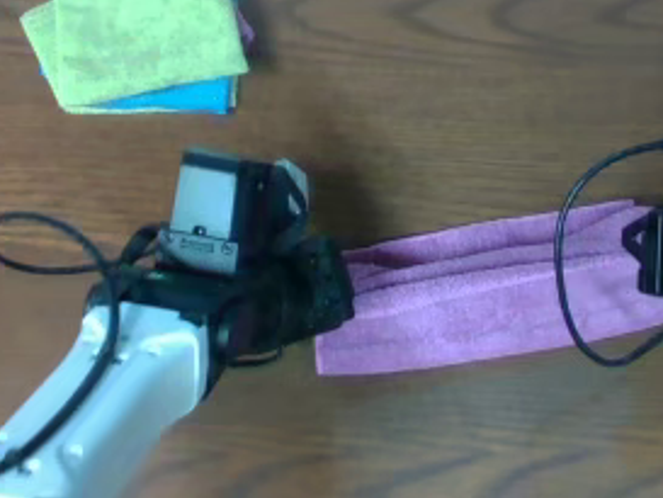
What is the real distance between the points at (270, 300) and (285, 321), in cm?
2.9
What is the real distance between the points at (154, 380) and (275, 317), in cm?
19.4
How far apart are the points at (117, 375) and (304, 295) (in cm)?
24.6
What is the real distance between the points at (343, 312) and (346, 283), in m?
0.103
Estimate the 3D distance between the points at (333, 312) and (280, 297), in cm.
4.5
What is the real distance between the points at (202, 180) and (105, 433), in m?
0.211
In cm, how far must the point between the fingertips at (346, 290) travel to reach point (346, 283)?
1.2
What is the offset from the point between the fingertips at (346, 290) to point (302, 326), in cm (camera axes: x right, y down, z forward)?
-2.1, 2.9, -9.6
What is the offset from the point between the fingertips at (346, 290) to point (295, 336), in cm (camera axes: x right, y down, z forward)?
-2.6, 3.6, -9.3
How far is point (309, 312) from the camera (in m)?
0.793
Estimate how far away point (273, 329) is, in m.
0.761
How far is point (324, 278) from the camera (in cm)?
78.6
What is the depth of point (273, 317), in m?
0.751
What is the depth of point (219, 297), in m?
0.632
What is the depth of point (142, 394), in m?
0.550
